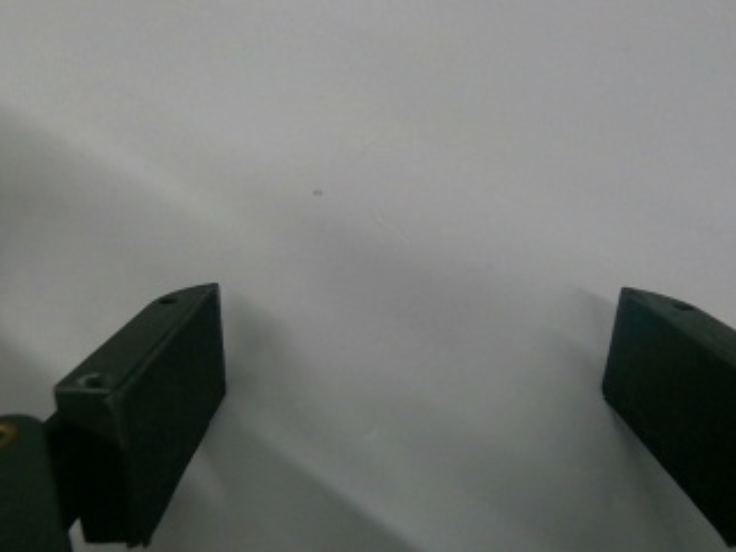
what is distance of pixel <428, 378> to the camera Around 10.1 cm
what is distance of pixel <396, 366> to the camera Around 10.2 cm
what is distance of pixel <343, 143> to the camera Around 13.2 cm
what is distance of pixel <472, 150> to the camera Around 13.0 cm
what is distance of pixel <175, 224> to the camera Around 12.0 cm
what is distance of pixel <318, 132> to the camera Around 13.4 cm
